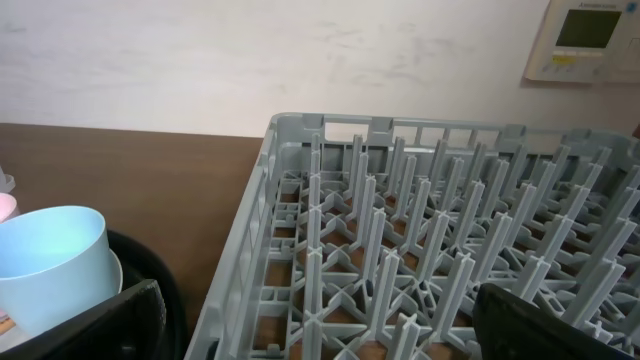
Lining my fingers up with the blue cup takes a sideways move of 17 centimeters left.
The distance between the camera and the blue cup comes out to 20 centimeters.
